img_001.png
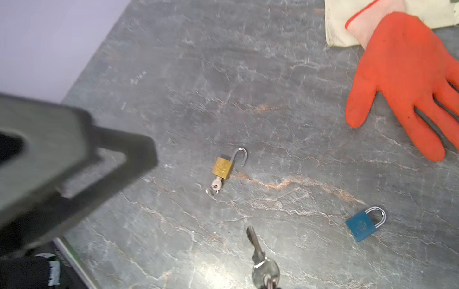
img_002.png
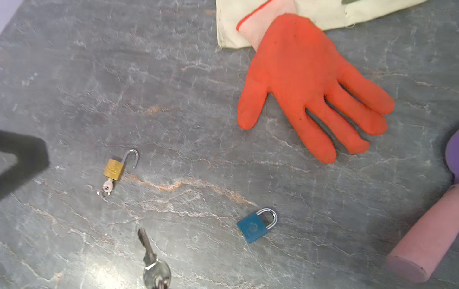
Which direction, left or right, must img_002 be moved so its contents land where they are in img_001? right
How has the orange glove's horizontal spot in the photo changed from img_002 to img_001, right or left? right
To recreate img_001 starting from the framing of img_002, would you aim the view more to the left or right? left
